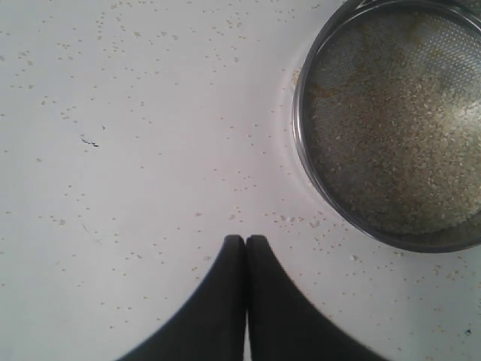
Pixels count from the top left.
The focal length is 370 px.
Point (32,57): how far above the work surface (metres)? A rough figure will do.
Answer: Approx. 0.00 m.
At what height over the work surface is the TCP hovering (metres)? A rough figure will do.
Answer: Approx. 0.20 m.
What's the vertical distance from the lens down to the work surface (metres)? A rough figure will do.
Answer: Approx. 0.31 m.
